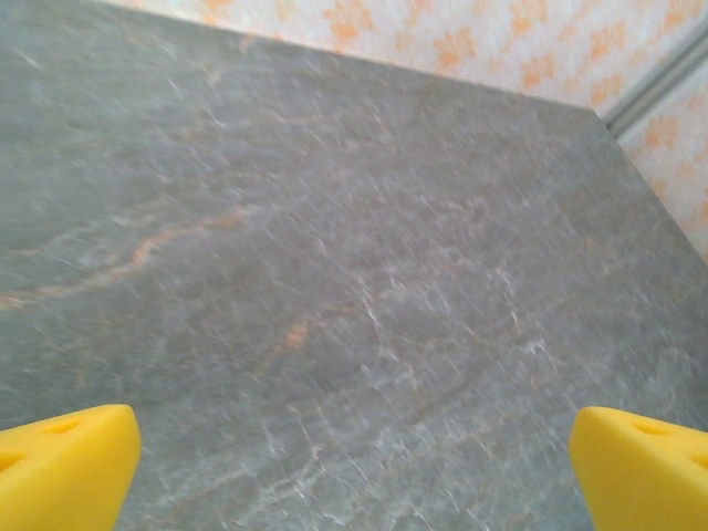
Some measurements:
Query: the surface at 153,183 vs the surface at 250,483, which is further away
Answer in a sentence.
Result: The surface at 153,183 is the more distant one.
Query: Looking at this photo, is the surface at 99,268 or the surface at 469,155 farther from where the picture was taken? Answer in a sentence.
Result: The surface at 469,155 is further away.
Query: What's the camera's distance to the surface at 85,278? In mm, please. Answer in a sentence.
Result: It's roughly 258 millimeters from the lens.
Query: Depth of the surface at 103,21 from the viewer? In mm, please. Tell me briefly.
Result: Maybe 383 millimeters.
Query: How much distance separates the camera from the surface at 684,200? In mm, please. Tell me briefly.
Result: Around 629 millimeters.
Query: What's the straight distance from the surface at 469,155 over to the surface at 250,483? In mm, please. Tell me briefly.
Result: Around 394 millimeters.
